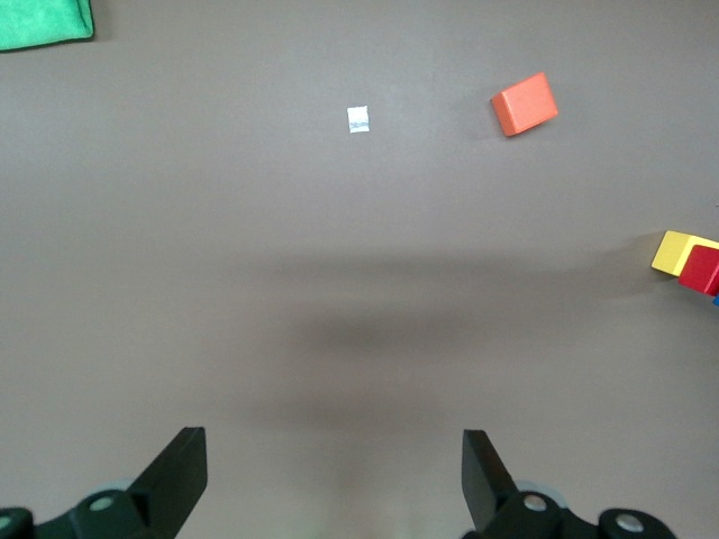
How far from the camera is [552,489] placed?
635 mm

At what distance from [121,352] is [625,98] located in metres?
0.74

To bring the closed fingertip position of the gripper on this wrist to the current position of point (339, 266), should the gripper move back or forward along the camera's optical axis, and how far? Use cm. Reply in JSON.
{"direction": "forward", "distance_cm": 41.4}

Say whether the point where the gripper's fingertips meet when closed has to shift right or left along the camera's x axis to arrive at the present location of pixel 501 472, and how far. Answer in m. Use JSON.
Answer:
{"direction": "right", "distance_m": 0.049}

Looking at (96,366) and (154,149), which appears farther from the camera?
(96,366)

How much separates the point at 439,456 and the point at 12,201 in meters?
0.69

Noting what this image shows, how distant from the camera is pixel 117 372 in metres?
0.63

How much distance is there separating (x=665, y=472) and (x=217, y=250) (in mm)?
706

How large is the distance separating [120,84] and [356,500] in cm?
66.3

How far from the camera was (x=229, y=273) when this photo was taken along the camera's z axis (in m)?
0.59

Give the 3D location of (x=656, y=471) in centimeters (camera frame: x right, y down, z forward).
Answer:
(42.3, 28.3, 62.1)

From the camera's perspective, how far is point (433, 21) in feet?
1.66

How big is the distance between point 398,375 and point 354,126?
33.8 centimetres

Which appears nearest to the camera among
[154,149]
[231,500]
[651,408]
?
[154,149]

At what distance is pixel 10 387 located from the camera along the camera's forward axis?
0.65m

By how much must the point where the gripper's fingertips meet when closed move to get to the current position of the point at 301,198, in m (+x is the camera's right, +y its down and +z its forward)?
(-0.069, -0.160, 0.396)

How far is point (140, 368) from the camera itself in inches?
24.78

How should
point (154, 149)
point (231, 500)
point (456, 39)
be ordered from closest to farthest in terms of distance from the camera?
1. point (456, 39)
2. point (154, 149)
3. point (231, 500)

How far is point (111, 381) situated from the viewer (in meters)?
0.64

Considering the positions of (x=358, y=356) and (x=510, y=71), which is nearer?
(x=510, y=71)

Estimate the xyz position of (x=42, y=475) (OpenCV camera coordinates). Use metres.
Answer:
(-0.507, 0.318, 0.683)

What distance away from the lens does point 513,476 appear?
25.03 inches

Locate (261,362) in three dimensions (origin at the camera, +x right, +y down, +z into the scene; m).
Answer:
(-0.144, 0.124, 0.616)

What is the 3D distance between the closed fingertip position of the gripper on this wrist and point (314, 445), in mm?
518

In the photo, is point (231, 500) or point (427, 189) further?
point (231, 500)

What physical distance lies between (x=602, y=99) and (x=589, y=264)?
0.659 feet

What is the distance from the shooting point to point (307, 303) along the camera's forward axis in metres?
0.59
